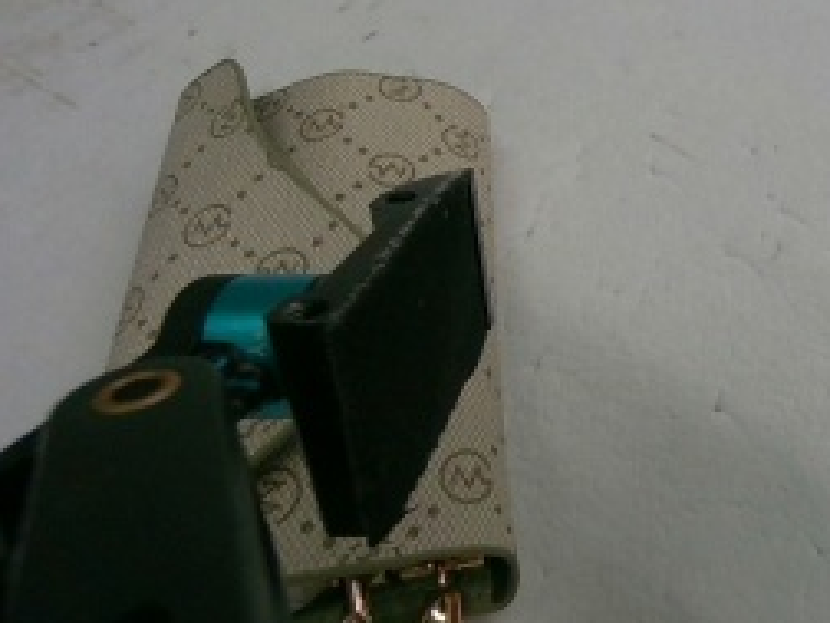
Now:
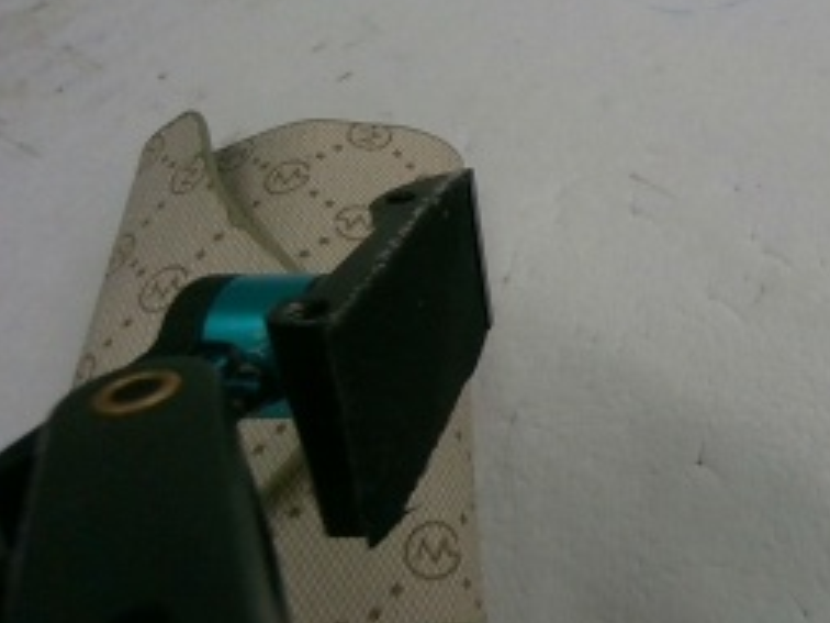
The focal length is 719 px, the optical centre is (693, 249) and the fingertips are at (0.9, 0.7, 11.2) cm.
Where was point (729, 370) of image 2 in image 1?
[747, 323]
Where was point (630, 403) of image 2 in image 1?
[650, 352]
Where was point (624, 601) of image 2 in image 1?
[645, 535]
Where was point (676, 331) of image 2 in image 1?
[695, 284]
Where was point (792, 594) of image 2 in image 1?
[807, 533]
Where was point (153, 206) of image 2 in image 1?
[193, 149]
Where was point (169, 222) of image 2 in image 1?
[210, 164]
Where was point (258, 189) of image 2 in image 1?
[294, 136]
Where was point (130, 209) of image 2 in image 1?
[170, 153]
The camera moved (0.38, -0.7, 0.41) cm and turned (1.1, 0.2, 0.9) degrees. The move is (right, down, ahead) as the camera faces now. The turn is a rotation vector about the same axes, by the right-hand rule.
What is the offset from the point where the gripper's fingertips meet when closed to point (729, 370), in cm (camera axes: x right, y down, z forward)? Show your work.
Same point in image 1: (747, 323)
Lens distortion: small
Corrected for the turn = (747, 323) rotated by (-1.1, -0.2, -0.9) degrees = (746, 336)
Shift in y = 336 - 370 = -34 px
Pixels from centre = 336 - 249 = 87 px
Depth = (focal length * move down - pixels from centre * move ahead) / shift = (719 * (-0.7) - 87 * 0.41) / (-34) = (-503.3 - 35.67) / (-34) = -538.97 / (-34) = 15.9 cm
Right of the camera = (x - centre x) * depth / focal length = (729 - 693) * 15.9 / 719 = 0.8 cm
Down from the camera = (y - centre y) * depth / focal length = (370 - 249) * 15.9 / 719 = 2.7 cm
Offset = (right, down, depth) - fingertips = (0.8, 2.7, 15.9) - (0.9, 0.7, 11.2) = (-0.1, 2.0, 4.7) cm
Between the fingers? no
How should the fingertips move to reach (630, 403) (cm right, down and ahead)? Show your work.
Same point in image 1: (650, 352)
Lens distortion: small
Corrected for the turn = (650, 352) rotated by (-1.1, -0.2, -0.9) degrees = (649, 367)
Shift in y = 367 - 403 = -36 px
Pixels from centre = 367 - 249 = 118 px
Depth = (focal length * move down - pixels from centre * move ahead) / shift = (719 * (-0.7) - 118 * 0.41) / (-36) = (-503.3 - 48.38) / (-36) = -551.68 / (-36) = 15.3 cm
Right of the camera = (x - centre x) * depth / focal length = (630 - 693) * 15.3 / 719 = -1.3 cm
Down from the camera = (y - centre y) * depth / focal length = (403 - 249) * 15.3 / 719 = 3.3 cm
Offset = (right, down, depth) - fingertips = (-1.3, 3.3, 15.3) - (0.9, 0.7, 11.2) = (-2.2, 2.6, 4.1) cm
Between the fingers? no
